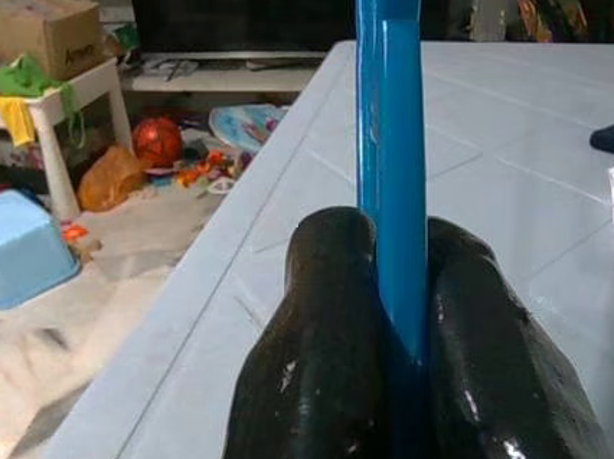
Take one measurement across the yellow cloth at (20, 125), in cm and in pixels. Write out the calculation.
Real span ≈ 13.5 cm
Edge pixels: (6, 96), (29, 143)
Span in pixels = √((29 − 6)² + (143 − 96)²) = 52 px
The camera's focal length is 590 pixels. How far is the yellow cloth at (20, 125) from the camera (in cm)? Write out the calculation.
Distance = focal length × real span ÷ span in pixels = 590 × 13.5 ÷ 52 = 153.2 cm
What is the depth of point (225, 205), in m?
0.383
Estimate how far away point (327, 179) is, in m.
0.418
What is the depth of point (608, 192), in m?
0.395
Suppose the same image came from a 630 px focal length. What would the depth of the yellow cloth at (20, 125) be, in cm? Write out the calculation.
Distance = focal length × real span ÷ span in pixels = 630 × 13.5 ÷ 52 = 163.6 cm
